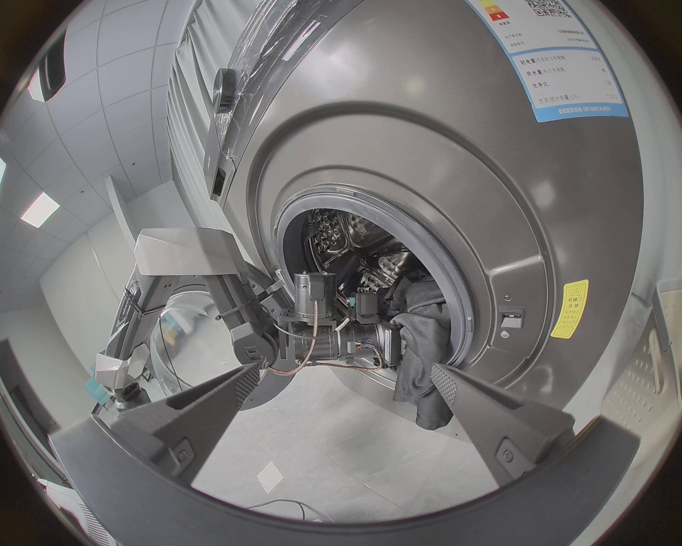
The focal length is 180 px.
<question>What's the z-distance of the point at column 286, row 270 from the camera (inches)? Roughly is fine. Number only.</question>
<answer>13</answer>
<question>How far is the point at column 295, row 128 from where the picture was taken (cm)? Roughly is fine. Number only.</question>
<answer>14</answer>
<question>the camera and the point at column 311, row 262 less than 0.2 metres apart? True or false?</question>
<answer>False</answer>
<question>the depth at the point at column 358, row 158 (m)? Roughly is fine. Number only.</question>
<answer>0.13</answer>
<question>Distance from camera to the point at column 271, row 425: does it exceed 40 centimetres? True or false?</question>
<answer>True</answer>
